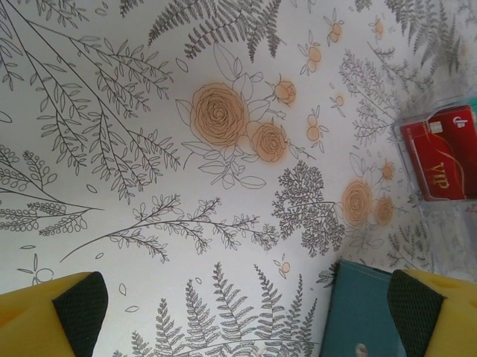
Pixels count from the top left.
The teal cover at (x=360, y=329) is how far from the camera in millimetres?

202 millimeters

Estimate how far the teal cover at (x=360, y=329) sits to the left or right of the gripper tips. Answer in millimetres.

right 82 millimeters

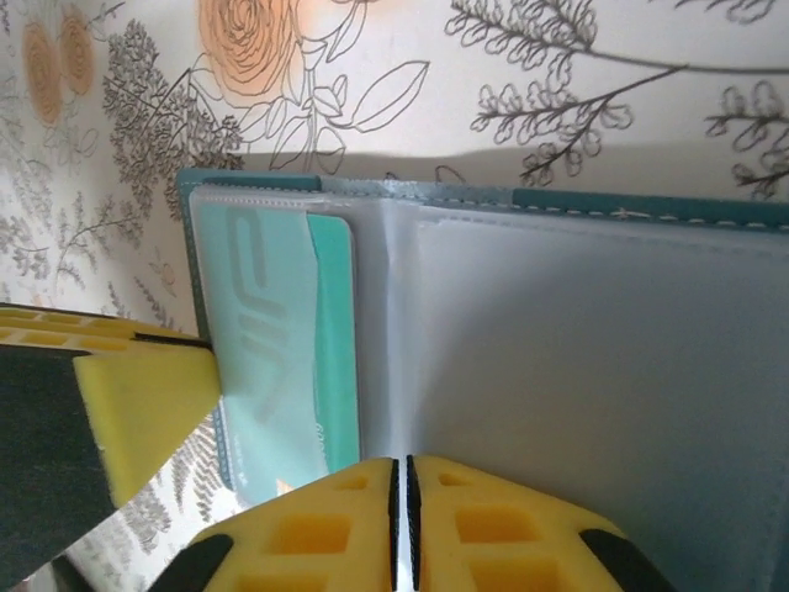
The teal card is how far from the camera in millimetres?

103 millimeters

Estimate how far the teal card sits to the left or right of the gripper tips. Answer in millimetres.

left 27 millimeters

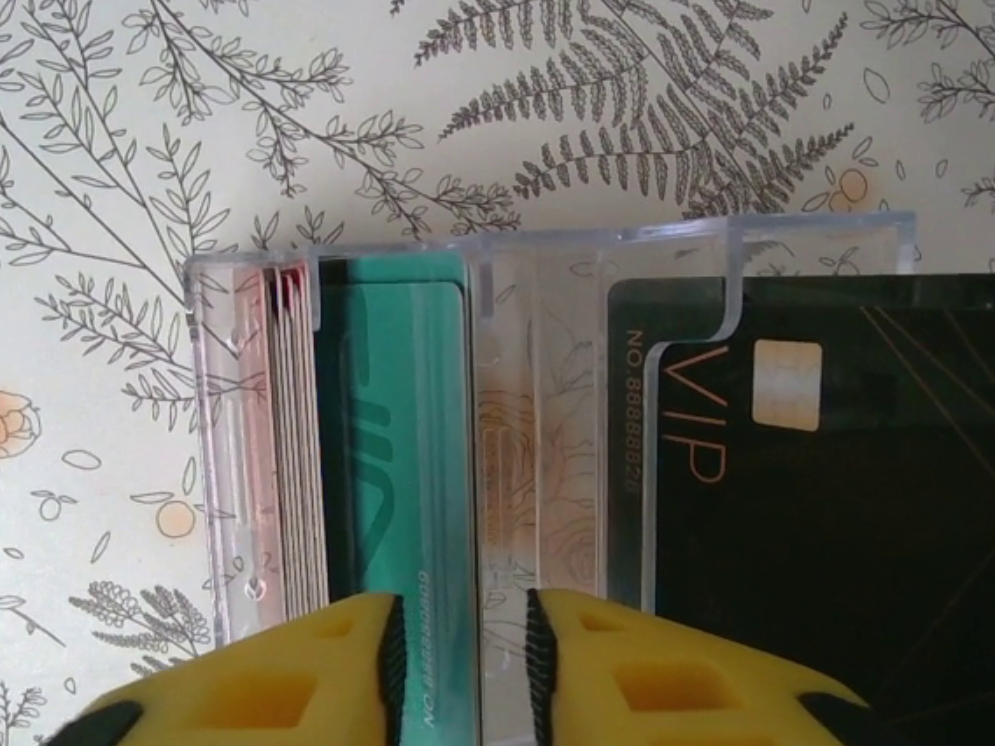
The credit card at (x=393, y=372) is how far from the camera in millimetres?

107 millimeters

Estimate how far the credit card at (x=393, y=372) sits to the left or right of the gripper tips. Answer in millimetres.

left 11 millimeters

